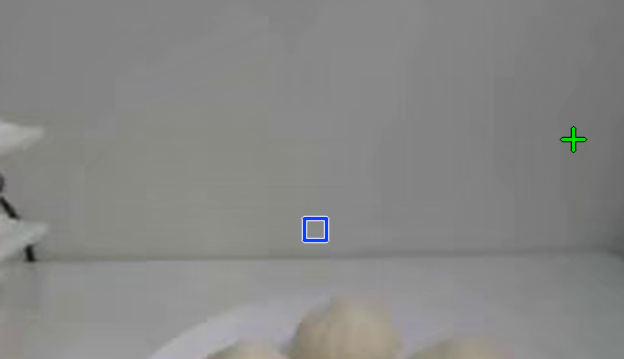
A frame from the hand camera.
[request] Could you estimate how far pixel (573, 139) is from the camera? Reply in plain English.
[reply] From the lens, pixel (573, 139) is about 0.665 m away.
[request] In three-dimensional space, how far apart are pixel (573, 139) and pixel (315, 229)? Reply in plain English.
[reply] As the crow flies, pixel (573, 139) to pixel (315, 229) is 0.297 m.
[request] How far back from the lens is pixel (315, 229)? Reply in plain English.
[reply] The camera sees pixel (315, 229) at a depth of 0.710 m.
